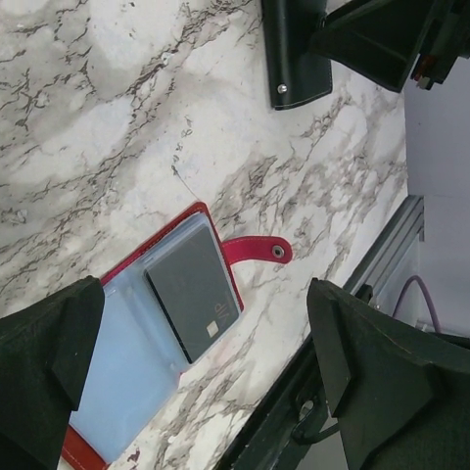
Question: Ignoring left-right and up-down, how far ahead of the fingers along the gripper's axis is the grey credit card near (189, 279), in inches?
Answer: about 2.4 inches

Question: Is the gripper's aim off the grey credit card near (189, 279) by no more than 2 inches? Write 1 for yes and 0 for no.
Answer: 0

